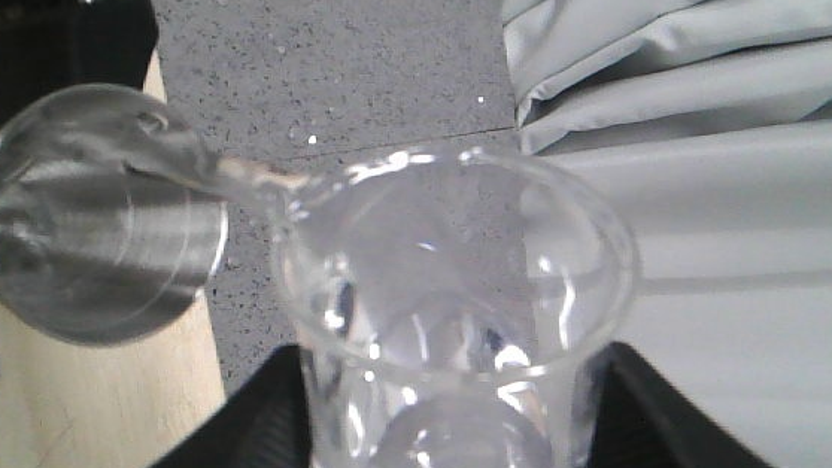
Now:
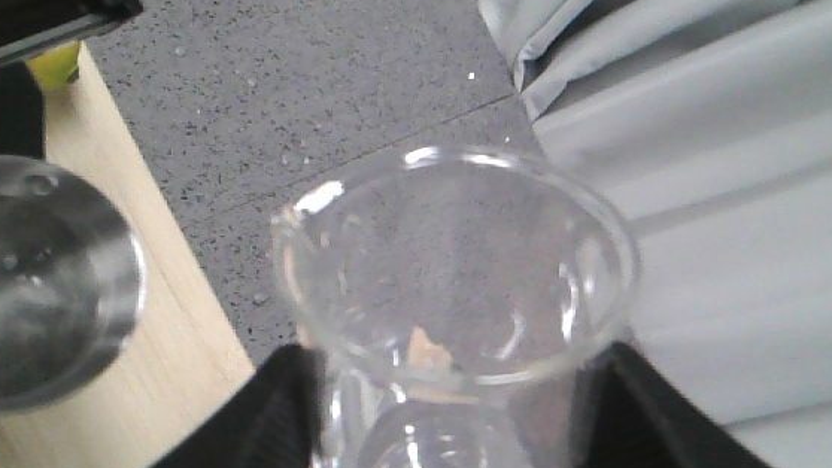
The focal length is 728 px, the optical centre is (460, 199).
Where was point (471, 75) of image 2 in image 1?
[481, 98]
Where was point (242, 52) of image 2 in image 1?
[279, 18]
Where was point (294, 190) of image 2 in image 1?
[292, 165]
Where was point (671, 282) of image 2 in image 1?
hidden
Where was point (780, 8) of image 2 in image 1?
[788, 118]
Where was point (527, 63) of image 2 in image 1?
[534, 102]
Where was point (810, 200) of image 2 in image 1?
[764, 302]
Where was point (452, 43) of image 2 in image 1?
[472, 63]
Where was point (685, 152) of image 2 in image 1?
[661, 226]
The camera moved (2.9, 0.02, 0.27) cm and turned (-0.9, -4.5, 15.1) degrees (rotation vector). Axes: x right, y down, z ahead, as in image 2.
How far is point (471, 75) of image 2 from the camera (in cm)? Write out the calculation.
Same point in image 1: (481, 98)
Lens distortion: small
Without the rotation = (481, 98) rotated by (0.9, 4.5, -15.1) degrees = (509, 77)
Shift in x = 509 - 471 = 38 px
Pixels from centre = 509 - 460 = 49 px
Depth = (focal length * move right - pixels from centre * move ahead) / shift = (728 * 2.9 - 49 * 0.27) / 38 = (2111.2 - 13.23) / 38 = 2097.97 / 38 = 55.2 cm
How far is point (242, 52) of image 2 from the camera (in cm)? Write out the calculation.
Same point in image 1: (279, 18)
Lens distortion: small
Without the rotation = (279, 18) rotated by (0.9, 4.5, -15.1) degrees = (296, 55)
Shift in x = 296 - 242 = 54 px
Pixels from centre = 296 - 460 = -164 px
Depth = (focal length * move right - pixels from centre * move ahead) / shift = (728 * 2.9 - (-164) * 0.27) / 54 = (2111.2 - (-44.28)) / 54 = 2155.48 / 54 = 39.9 cm
